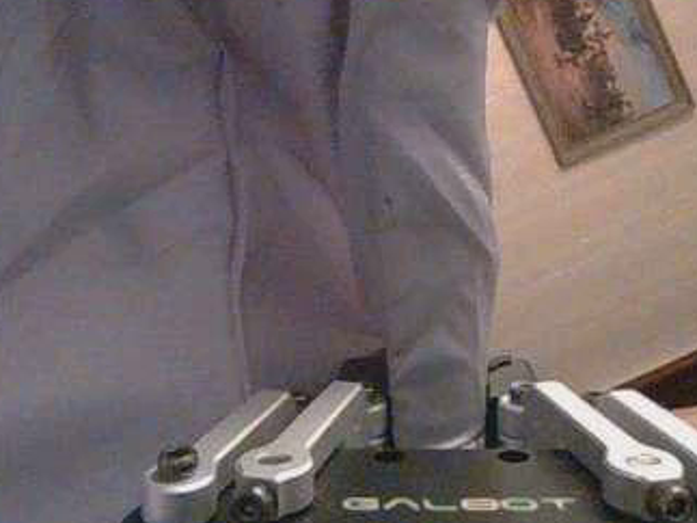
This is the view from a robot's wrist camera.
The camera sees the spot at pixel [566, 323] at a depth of 369.9cm.
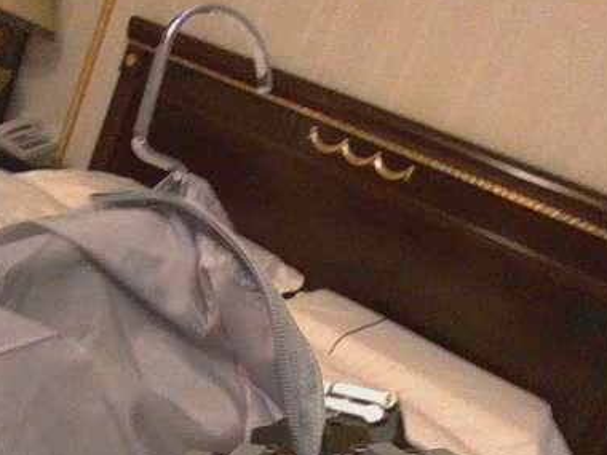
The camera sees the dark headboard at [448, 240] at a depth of 174.9cm.
